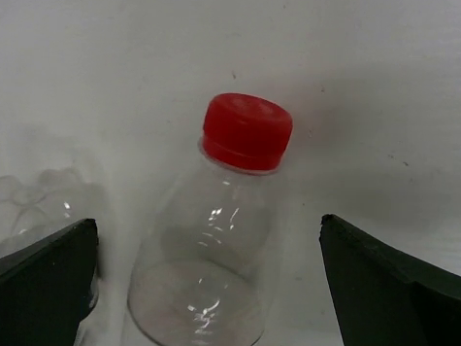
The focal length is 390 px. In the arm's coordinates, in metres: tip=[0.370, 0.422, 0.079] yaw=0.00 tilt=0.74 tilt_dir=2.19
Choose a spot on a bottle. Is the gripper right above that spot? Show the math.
Bottle: at (208, 259)
Spot straight below the gripper: (240, 201)
Gap right in the picture: about -0.006 m
Gap up in the picture: about -0.022 m
Picture right, in the arm's axes = (cos(yaw), sin(yaw)) = (cos(0.00), sin(0.00)) = (1.000, 0.000)
Picture up, in the arm's axes = (-sin(yaw), cos(yaw)) = (0.000, 1.000)
Move = gap right * picture right + gap up * picture up = -0.006 * (1.000, 0.000) + (-0.022) * (0.000, 1.000) = (-0.006, -0.022) m
Target = tip + move = (0.370, 0.422) + (-0.006, -0.022) = (0.364, 0.400) m
Length of the move = sqrt((-0.006)^2 + (-0.022)^2) = 0.023 m
Lined up (within 0.02 m)? 0.023 >= 0.02, so no
